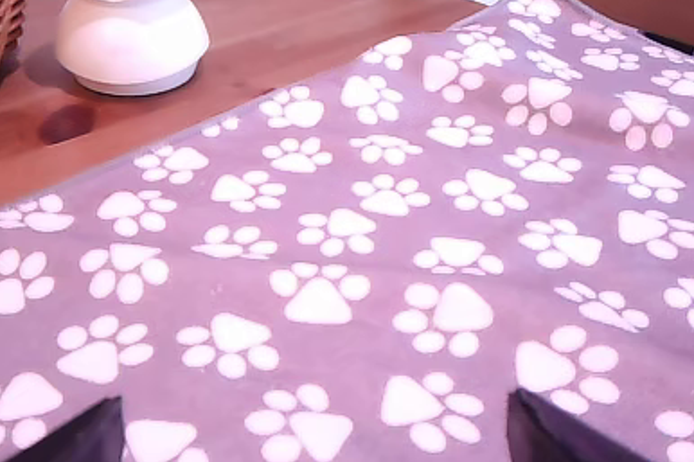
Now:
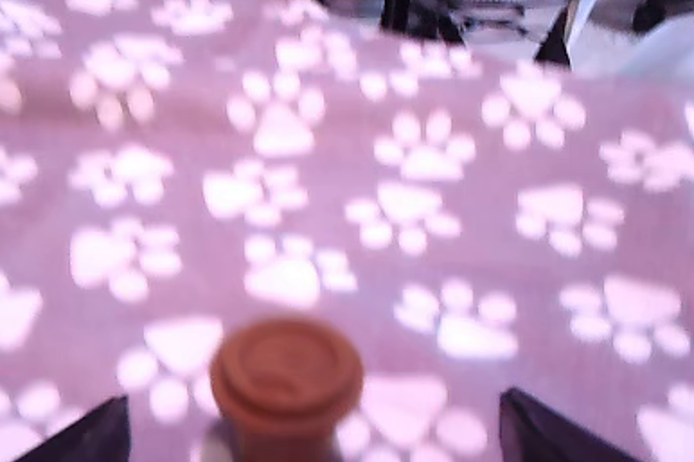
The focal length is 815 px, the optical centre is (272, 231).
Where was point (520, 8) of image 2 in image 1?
out of view
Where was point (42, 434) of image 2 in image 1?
[620, 314]
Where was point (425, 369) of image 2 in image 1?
out of view
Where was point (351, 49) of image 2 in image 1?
out of view
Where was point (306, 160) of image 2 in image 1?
out of view
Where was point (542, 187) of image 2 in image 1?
out of view
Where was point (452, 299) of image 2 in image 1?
out of view
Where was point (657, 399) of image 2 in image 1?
out of view
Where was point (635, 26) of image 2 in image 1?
out of view
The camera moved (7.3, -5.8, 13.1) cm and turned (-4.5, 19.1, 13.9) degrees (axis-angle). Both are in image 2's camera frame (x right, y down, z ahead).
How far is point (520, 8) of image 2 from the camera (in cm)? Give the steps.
Same point in image 1: out of view, so can't triangulate
Depth by eye ≈ 113.3 cm
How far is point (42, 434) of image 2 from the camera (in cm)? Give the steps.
Same point in image 1: (620, 314)
Lens distortion: small
With the camera's turn undone = (620, 314) rotated by (4.5, -19.1, -13.9) degrees = (333, 198)
Disparity in x = 333 − 42 = 291 px
Pixels from centre = 333 − 272 = 61 px
Depth = (focal length × move right − pixels from centre × move ahead) ÷ disparity = (815 × 7.3 − 61 × 13.1) ÷ 291 = (5949.5 − 799.1) ÷ 291 = 5150.4 ÷ 291 = 17.7 cm
